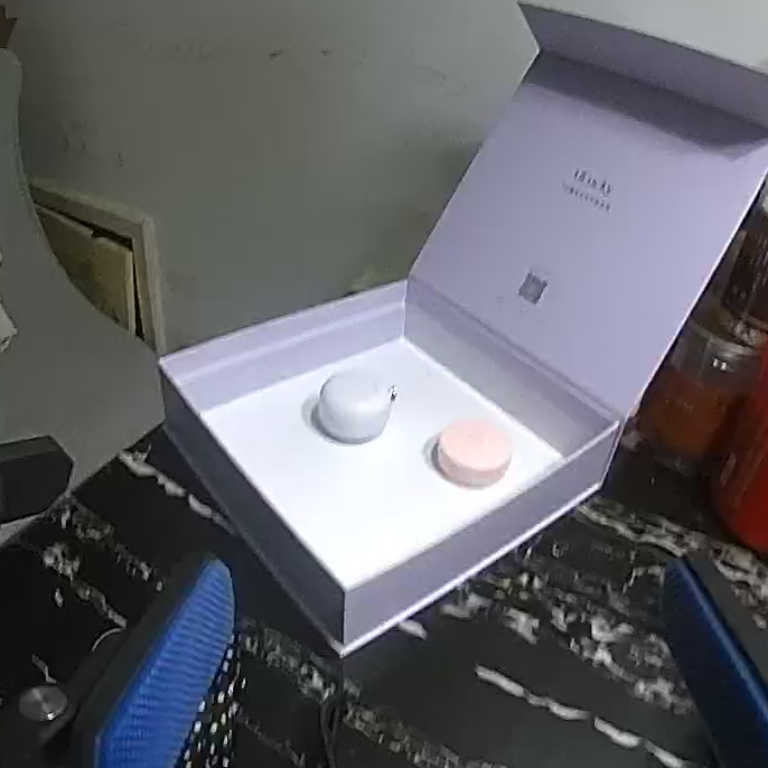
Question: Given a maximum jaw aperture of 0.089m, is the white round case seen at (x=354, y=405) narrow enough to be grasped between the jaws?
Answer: yes

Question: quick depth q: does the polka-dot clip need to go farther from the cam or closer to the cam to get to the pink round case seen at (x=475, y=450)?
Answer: farther

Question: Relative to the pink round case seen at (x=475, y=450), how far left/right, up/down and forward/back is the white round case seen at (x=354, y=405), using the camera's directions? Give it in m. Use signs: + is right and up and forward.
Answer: (-0.082, 0.030, 0.005)

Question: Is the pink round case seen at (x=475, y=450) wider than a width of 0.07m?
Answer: no

